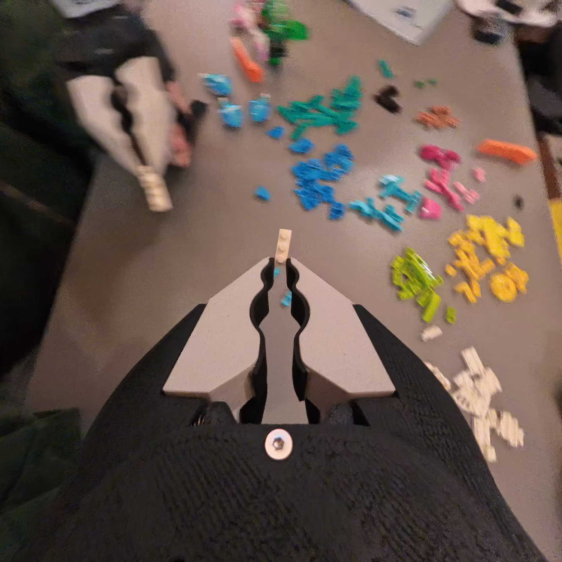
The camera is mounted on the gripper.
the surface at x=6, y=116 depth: 24.7 cm
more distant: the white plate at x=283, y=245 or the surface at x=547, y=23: The surface at x=547, y=23
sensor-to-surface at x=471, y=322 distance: 27.1 cm
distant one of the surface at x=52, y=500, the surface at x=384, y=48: The surface at x=384, y=48
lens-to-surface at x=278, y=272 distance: 26.4 cm
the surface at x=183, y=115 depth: 23.4 cm
